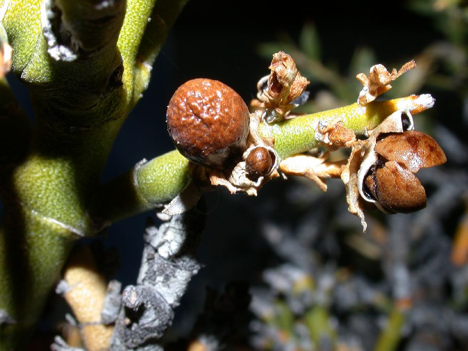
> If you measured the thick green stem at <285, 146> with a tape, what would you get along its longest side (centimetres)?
3.4 centimeters
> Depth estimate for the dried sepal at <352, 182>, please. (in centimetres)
6.7 centimeters
